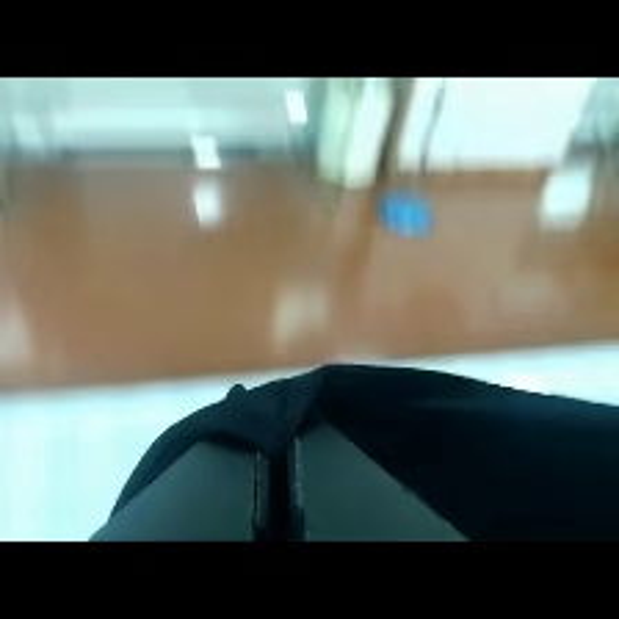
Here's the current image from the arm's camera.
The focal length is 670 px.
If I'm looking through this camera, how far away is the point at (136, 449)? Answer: 76.9cm.
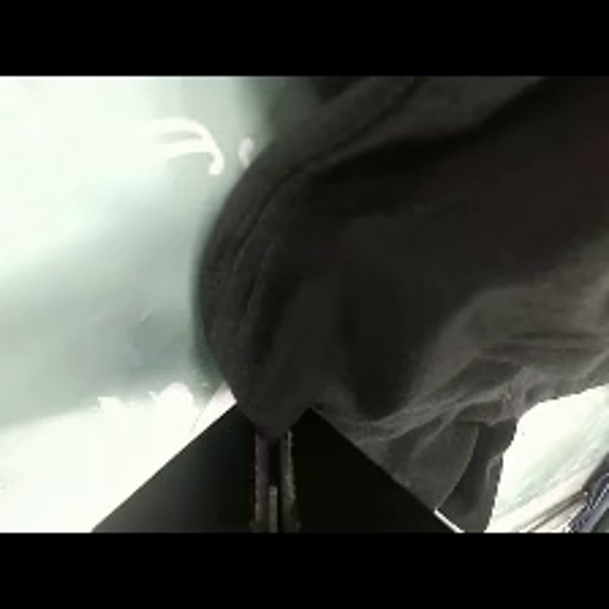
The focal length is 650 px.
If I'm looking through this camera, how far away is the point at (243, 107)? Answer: 12.0cm.
